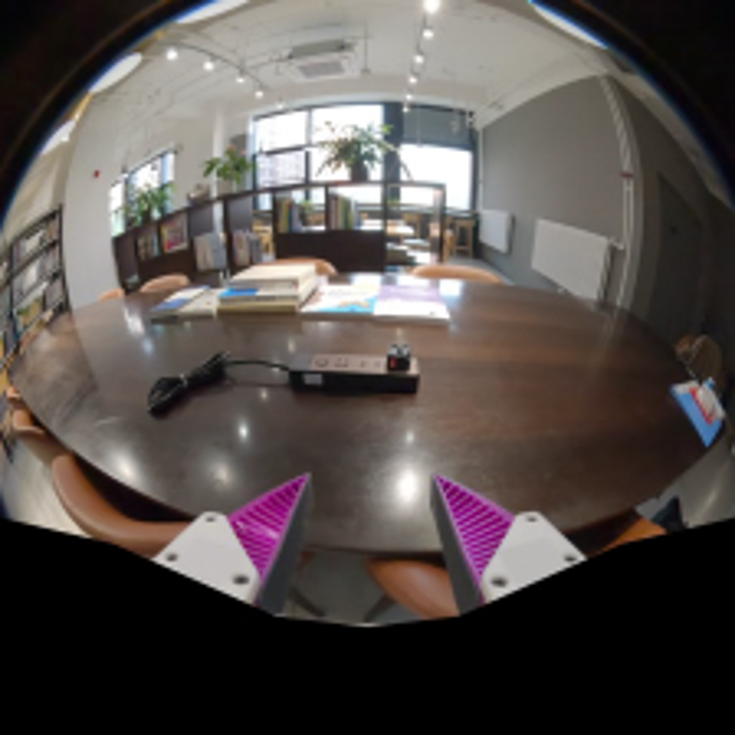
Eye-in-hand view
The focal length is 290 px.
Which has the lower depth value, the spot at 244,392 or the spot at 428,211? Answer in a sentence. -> Checking the spot at 244,392 against the spot at 428,211, the one with less depth is the spot at 244,392.
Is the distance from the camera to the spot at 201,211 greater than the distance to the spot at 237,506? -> yes
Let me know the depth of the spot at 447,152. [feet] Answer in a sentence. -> The camera sees the spot at 447,152 at a depth of 15.8 ft.
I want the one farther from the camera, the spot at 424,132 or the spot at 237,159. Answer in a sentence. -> Comparing the spot at 237,159 and the spot at 424,132, the more distant object is the spot at 424,132.
